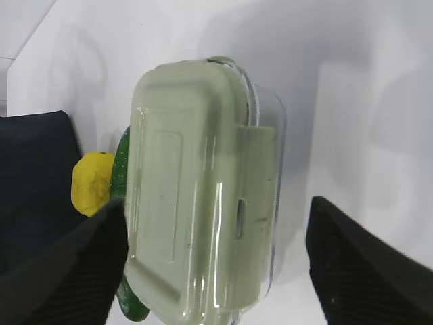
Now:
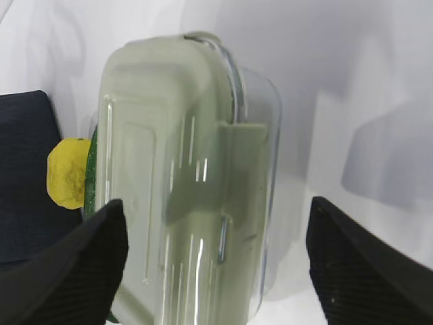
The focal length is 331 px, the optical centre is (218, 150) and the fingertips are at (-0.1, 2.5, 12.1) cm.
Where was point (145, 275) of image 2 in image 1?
[172, 258]
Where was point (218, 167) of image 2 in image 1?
[235, 161]
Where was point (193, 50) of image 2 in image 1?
[215, 70]
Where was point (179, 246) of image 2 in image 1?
[203, 225]
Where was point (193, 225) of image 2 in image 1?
[215, 206]
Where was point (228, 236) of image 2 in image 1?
[243, 216]
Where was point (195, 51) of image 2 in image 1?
[217, 71]
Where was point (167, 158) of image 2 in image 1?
[193, 157]
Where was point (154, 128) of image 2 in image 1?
[182, 133]
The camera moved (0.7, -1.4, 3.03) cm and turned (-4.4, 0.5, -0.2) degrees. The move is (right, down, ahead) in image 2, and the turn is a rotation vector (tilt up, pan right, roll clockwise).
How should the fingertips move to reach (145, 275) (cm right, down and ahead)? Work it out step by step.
Match in image 1: (172, 258)
Lens distortion: small
Corrected for the turn = (172, 258) rotated by (4.4, -0.5, 0.2) degrees = (170, 230)
Disparity in y = 230 − 275 = -45 px
Pixels from centre = 230 − 150 = 80 px
Depth = (focal length × move down − pixels from centre × move ahead) ÷ disparity = (331 × (-1.4) − 80 × 3.03) ÷ (-45) = (-463.4 − 242.4) ÷ (-45) = -705.8 ÷ (-45) = 15.7 cm
Right of the camera = (x − centre x) × depth ÷ focal length = (145 − 218) × 15.7 ÷ 331 = -3.5 cm
Down from the camera = (y − centre y) × depth ÷ focal length = (275 − 150) × 15.7 ÷ 331 = 5.9 cm
From the fingertips = (right, down, depth) − fingertips = (-3.5, 5.9, 15.7) − (-0.1, 2.5, 12.1) = (-3.4, 3.4, 3.6) cm
Between the fingers? no
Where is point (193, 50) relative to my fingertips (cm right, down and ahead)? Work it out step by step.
Match in image 1: (215, 70)
Lens distortion: small
Corrected for the turn = (215, 70) rotated by (4.4, -0.5, 0.2) degrees = (212, 43)
Disparity in x = 212 − 193 = 19 px
Pixels from centre = 212 − 218 = -6 px
Depth = (focal length × move right − pixels from centre × move ahead) ÷ disparity = (331 × 0.7 − (-6) × 3.03) ÷ 19 = (231.7 − (-18.18)) ÷ 19 = 249.88 ÷ 19 = 13.2 cm
Right of the camera = (x − centre x) × depth ÷ focal length = (193 − 218) × 13.2 ÷ 331 = -1.0 cm
Down from the camera = (y − centre y) × depth ÷ focal length = (50 − 150) × 13.2 ÷ 331 = -4.0 cm
From the fingertips = (right, down, depth) − fingertips = (-1.0, -4.0, 13.2) − (-0.1, 2.5, 12.1) = (-0.9, -6.5, 1.1) cm
Between the fingers? no
